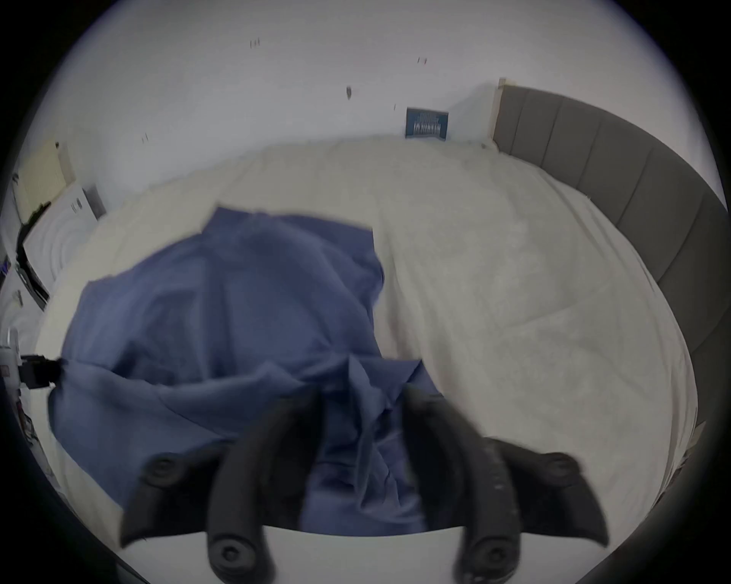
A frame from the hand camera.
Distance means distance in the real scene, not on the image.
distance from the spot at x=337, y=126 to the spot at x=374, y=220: 71.3 cm
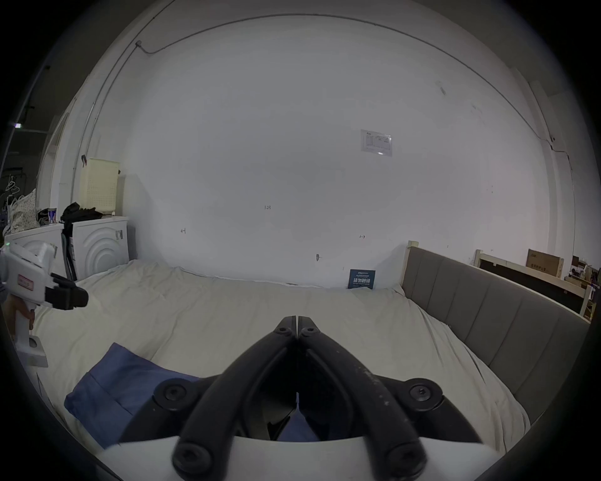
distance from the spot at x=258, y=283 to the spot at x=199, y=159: 96.4 cm
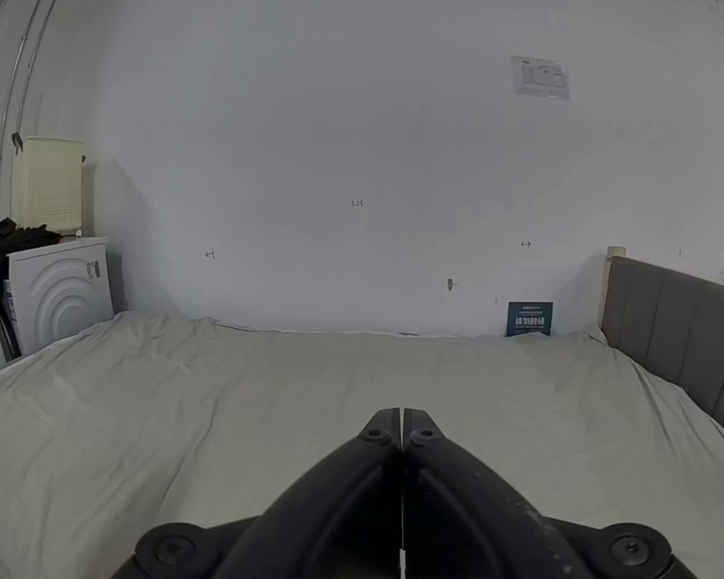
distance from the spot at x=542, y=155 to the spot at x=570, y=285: 50.1 cm
